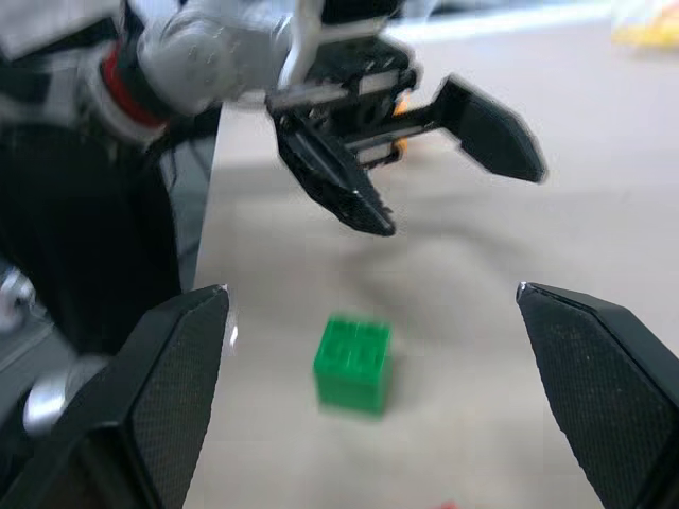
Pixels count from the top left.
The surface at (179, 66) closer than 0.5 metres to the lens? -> Yes.
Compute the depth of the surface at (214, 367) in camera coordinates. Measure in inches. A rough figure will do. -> 4 inches.
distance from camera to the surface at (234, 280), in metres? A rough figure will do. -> 0.28 metres.
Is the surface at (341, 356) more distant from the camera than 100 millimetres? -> Yes.
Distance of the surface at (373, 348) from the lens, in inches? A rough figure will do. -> 7 inches.
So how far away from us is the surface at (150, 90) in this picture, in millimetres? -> 266 millimetres.
